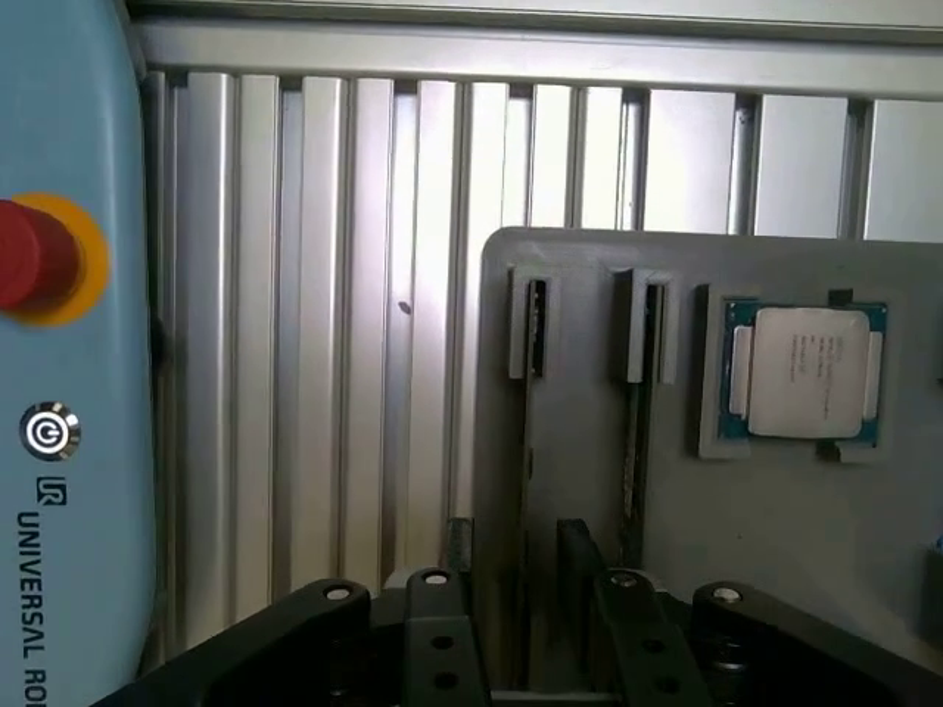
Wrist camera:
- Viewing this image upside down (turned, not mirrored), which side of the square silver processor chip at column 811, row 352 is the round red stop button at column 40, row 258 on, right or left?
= right
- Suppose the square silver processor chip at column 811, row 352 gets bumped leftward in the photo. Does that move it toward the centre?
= yes
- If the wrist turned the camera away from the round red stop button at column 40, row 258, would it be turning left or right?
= right
